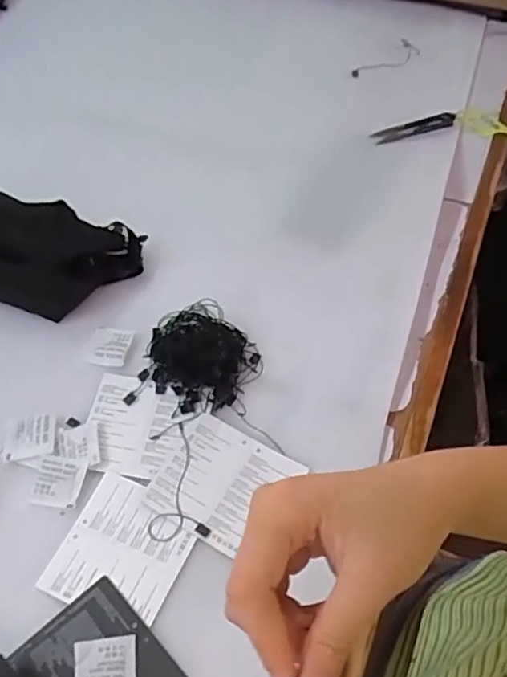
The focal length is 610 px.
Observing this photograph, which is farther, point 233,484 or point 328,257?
point 328,257

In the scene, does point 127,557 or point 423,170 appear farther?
point 423,170

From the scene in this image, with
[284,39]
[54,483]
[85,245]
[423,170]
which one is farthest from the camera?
[284,39]

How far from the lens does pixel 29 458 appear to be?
467mm

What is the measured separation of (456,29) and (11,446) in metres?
0.726

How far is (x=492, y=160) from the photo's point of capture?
0.678 m

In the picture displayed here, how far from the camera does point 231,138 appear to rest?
76.5 cm

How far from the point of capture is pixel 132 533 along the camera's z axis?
43.7 cm

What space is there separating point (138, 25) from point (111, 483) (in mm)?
609

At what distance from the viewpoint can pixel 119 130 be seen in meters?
0.767

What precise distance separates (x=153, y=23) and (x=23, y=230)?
41.1 cm

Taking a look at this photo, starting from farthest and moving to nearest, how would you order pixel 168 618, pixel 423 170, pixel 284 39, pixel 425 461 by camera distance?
pixel 284 39 > pixel 423 170 > pixel 168 618 > pixel 425 461

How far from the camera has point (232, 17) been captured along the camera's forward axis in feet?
2.678

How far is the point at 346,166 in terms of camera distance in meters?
0.726

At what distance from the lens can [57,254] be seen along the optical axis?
54.7cm

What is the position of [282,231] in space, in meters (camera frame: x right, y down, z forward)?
(0.039, -0.138, 0.831)

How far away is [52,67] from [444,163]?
18.67 inches

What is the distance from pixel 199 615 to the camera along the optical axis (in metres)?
0.399

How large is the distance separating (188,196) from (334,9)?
300 millimetres

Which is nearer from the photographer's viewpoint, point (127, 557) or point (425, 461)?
point (425, 461)

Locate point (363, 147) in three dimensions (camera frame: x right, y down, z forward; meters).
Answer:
(0.119, -0.205, 0.695)

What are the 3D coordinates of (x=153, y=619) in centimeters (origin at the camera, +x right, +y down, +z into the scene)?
(-6.9, 19.4, 39.8)

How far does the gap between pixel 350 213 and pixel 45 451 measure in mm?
492
